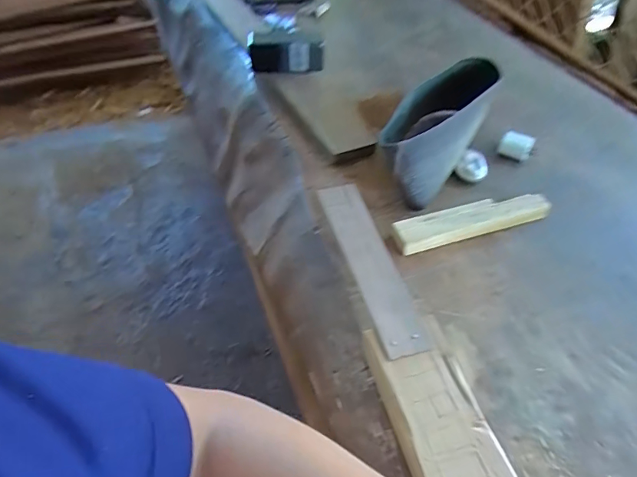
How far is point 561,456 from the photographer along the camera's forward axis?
0.388 m

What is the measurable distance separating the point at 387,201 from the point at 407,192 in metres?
0.044

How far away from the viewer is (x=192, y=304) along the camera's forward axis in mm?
1316

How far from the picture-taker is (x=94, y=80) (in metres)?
2.333

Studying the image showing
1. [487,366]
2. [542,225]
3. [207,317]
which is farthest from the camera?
[207,317]

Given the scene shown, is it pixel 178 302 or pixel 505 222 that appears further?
pixel 178 302

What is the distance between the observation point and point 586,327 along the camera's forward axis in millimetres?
479

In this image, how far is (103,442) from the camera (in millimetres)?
208

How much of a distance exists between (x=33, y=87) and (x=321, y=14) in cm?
200.0

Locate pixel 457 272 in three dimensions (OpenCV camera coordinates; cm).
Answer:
(16.1, 3.9, 52.1)

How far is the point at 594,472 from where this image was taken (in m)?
0.380

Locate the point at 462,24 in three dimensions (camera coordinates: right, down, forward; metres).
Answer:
(0.309, -0.458, 0.968)

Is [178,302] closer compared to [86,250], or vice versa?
[178,302]

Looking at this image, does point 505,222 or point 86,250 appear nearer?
point 505,222

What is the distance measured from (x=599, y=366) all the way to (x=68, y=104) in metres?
2.522

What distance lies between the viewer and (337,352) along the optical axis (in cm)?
47.5

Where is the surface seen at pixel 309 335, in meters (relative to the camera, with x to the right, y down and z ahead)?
(-0.010, 0.112, 0.520)

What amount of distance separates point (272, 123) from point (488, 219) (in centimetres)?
37.0

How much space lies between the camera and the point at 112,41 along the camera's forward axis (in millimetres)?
2487

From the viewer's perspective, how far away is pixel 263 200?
2.383 feet

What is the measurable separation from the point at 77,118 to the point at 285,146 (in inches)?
82.01

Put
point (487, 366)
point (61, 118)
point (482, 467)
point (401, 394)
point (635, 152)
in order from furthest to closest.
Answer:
point (61, 118)
point (635, 152)
point (487, 366)
point (401, 394)
point (482, 467)

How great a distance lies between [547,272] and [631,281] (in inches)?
3.84
